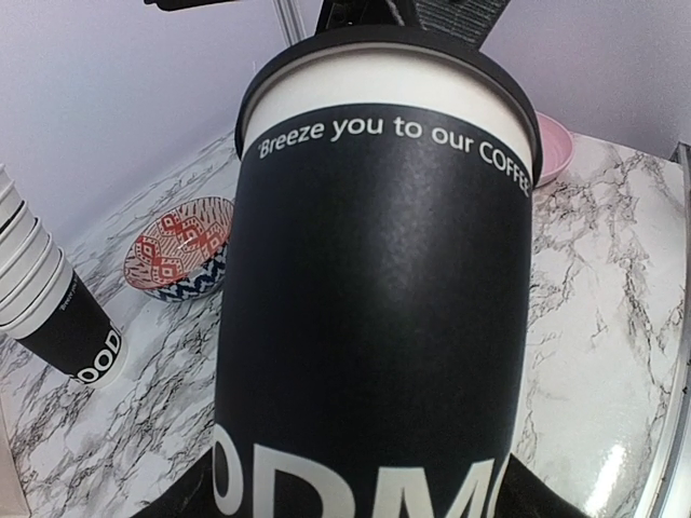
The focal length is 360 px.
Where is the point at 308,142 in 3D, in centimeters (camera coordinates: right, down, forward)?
(-0.8, -2.2, 6.4)

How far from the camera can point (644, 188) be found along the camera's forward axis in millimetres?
297

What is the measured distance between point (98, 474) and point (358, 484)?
282mm

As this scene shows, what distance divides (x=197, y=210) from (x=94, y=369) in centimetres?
18.1

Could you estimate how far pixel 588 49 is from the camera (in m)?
0.364

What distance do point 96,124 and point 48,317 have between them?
1.376 feet

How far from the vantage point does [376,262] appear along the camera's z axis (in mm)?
56

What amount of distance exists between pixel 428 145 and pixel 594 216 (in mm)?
310

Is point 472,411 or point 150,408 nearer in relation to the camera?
point 472,411

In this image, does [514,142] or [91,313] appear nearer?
[514,142]

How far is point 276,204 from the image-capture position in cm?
6.4

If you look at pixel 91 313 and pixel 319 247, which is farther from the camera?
pixel 91 313

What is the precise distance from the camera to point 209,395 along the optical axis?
24.3cm

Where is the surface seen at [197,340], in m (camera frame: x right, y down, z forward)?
(-0.130, 0.062, 0.283)

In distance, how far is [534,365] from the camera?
20.8 centimetres

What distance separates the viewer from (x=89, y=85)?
42.4cm

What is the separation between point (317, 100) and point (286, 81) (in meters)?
0.013

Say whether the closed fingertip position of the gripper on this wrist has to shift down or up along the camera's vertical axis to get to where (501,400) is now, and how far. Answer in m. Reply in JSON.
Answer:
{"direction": "up", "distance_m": 0.028}

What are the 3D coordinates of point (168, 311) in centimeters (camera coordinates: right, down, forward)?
(-17.5, 4.3, 31.6)

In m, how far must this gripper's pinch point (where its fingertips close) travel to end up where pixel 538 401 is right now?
0.151

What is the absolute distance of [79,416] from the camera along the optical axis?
24.6 centimetres

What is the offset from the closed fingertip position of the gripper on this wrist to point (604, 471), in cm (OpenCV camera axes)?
(14.1, 6.2, 5.6)

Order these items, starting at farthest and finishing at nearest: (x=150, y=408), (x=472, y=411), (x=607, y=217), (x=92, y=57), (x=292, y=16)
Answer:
(x=292, y=16) → (x=92, y=57) → (x=607, y=217) → (x=150, y=408) → (x=472, y=411)

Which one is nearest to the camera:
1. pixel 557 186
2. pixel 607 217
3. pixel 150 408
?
pixel 150 408

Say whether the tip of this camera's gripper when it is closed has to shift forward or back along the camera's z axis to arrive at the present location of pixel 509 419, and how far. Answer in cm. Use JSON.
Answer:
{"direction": "back", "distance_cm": 3.0}

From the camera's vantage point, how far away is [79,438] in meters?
0.228

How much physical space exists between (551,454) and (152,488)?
0.257 meters
